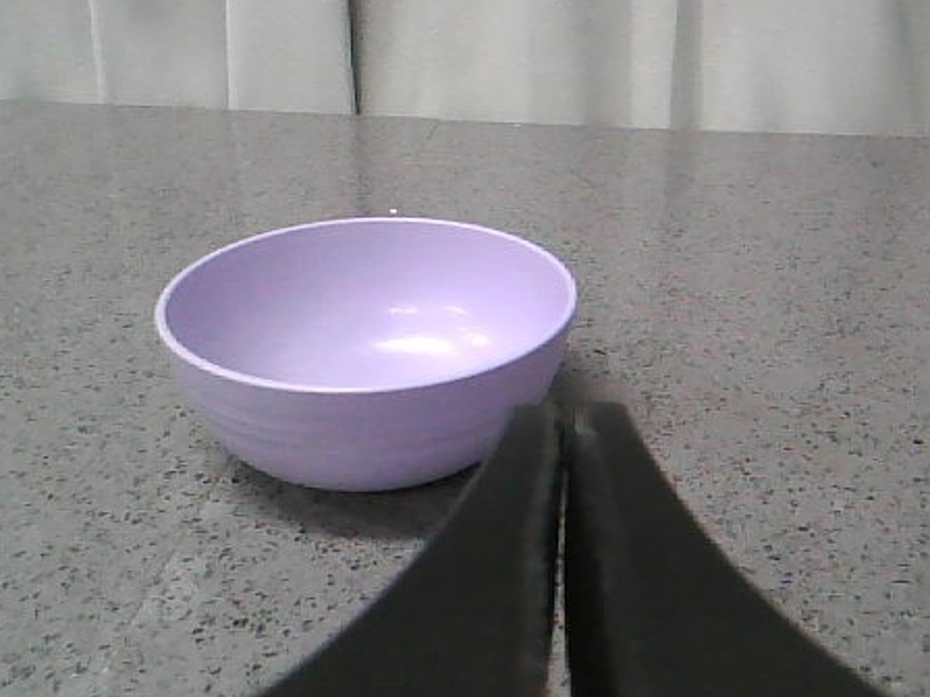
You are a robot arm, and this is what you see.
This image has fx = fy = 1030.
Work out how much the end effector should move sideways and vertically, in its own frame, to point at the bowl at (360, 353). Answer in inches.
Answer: 2.9 in to the left / 4.3 in down
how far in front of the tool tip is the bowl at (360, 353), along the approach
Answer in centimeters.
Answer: 23.7 cm
